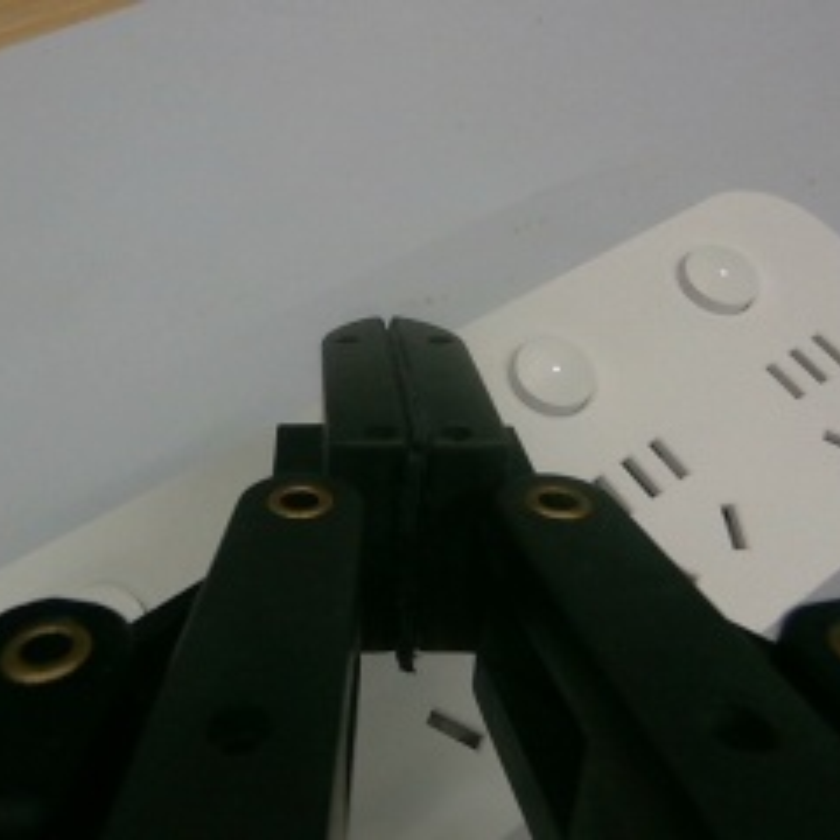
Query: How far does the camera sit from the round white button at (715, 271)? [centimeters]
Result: 14.5 centimeters.
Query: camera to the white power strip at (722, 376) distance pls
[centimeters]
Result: It's about 13.6 centimeters away.
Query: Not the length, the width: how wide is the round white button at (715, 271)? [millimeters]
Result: It measures about 15 millimeters.
